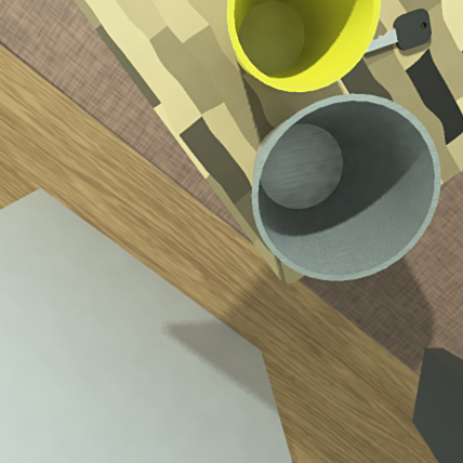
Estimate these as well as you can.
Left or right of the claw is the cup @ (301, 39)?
right

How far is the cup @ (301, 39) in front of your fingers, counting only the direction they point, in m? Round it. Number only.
0.24

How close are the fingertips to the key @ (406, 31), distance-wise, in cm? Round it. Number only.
30

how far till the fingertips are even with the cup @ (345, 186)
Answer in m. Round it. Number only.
0.23

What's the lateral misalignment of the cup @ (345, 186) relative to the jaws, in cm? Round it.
right: 11

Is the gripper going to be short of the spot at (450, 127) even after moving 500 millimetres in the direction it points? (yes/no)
No

